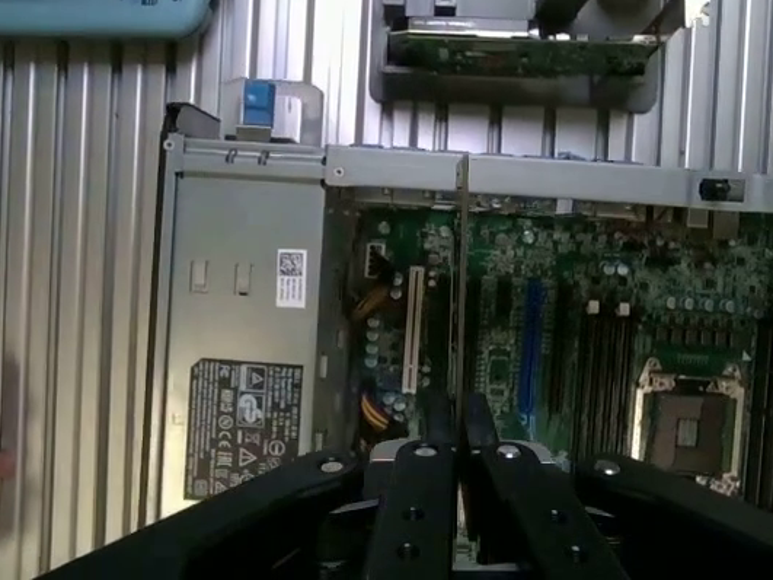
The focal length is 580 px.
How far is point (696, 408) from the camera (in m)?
0.397
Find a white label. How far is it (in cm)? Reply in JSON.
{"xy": [291, 260], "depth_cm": 25.3}
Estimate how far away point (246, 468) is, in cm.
25.5
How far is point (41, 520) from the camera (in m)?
0.422
